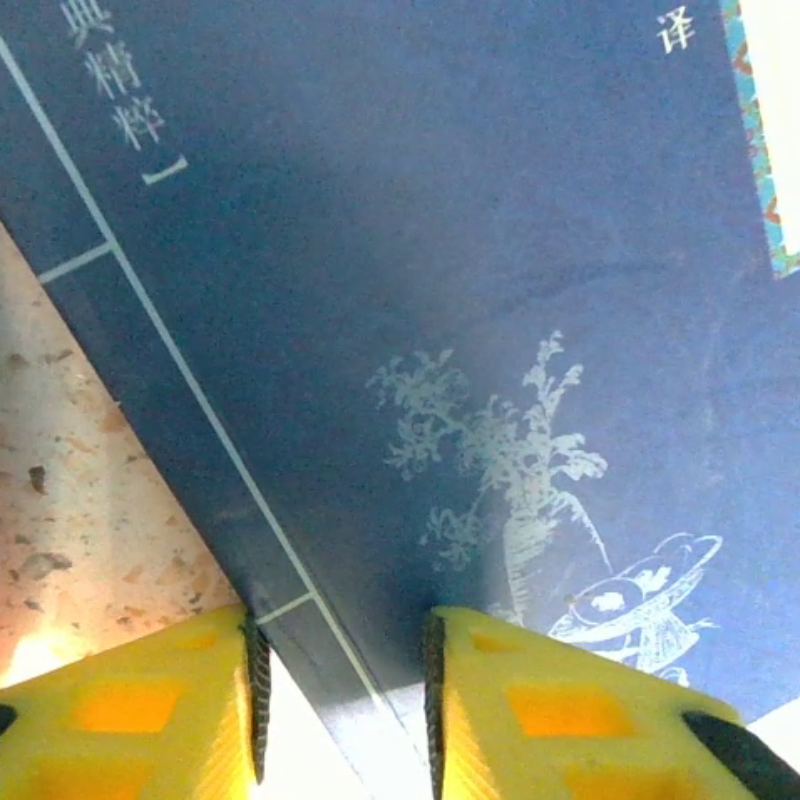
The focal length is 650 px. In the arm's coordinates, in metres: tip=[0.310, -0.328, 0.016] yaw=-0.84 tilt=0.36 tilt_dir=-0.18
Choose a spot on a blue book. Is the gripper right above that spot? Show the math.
Blue book: pixel (471, 251)
Where the gripper would land: (345, 640)
Error right in the image ≈ 0.014 m
Error up in the image ≈ 0.055 m
Image right, in the arm's axes = (cos(yaw), sin(yaw)) = (cos(-0.84), sin(-0.84)) = (0.667, -0.745)
Image up, in the arm's axes = (-sin(yaw), cos(yaw)) = (0.745, 0.667)
Move = error right * image right + error up * image up = 0.014 * (0.667, -0.745) + 0.055 * (0.745, 0.667) = (0.050, 0.026) m
New position = tip + move = (0.310, -0.328) + (0.050, 0.026) = (0.360, -0.302) m
Distance to move = sqrt(0.050^2 + 0.026^2) = 0.056 m
Lined up (within 0.02 m)? 0.056 >= 0.02, so no
